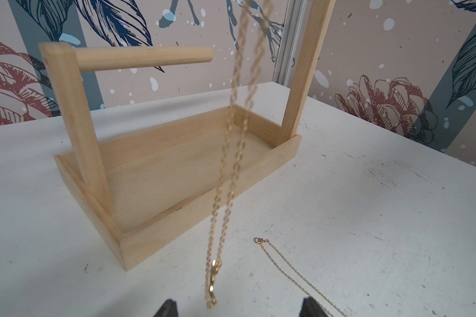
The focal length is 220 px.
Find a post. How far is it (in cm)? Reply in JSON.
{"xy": [58, 52], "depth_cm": 14.1}
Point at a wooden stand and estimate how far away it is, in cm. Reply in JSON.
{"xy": [140, 181], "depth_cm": 28.0}
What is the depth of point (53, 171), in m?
0.28
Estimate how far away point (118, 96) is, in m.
0.46
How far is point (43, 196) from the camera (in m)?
0.24
